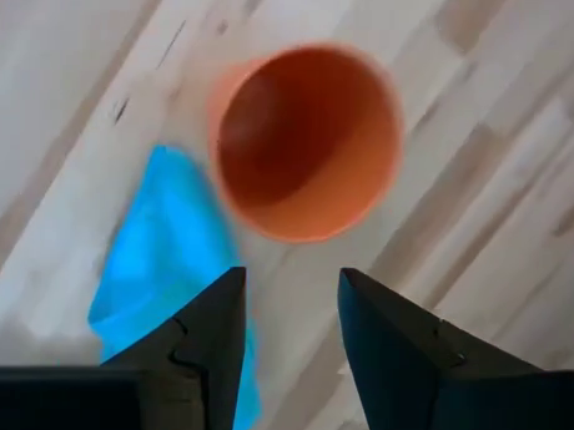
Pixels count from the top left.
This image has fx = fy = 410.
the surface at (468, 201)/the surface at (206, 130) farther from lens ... The surface at (468, 201).
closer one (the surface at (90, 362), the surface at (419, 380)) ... The surface at (419, 380).
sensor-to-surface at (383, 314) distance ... 3.1 inches.
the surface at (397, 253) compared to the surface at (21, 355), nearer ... The surface at (21, 355).
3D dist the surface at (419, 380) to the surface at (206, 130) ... 8.1 inches.
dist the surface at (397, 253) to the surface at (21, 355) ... 11.0 inches.
